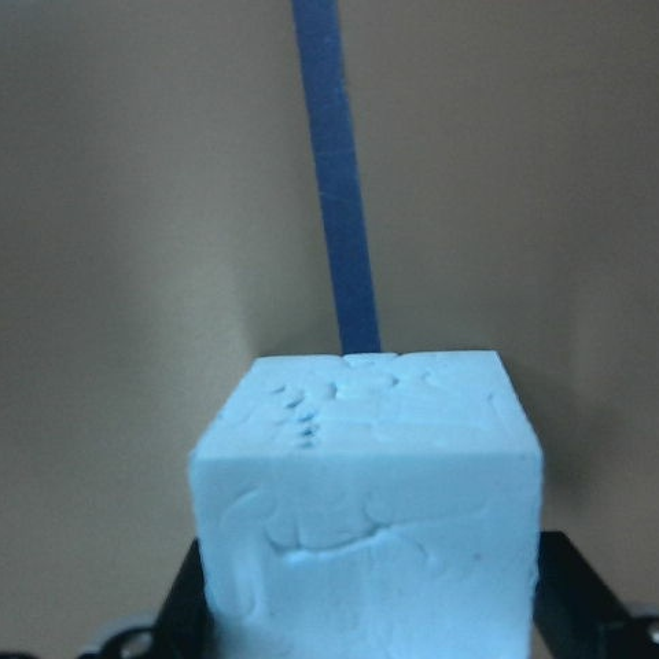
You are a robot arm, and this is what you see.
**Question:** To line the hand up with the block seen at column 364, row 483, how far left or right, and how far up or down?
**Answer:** Slide 0.6 centimetres to the left and 3.8 centimetres up.

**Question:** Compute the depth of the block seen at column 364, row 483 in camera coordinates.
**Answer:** Close to 10.6 centimetres.

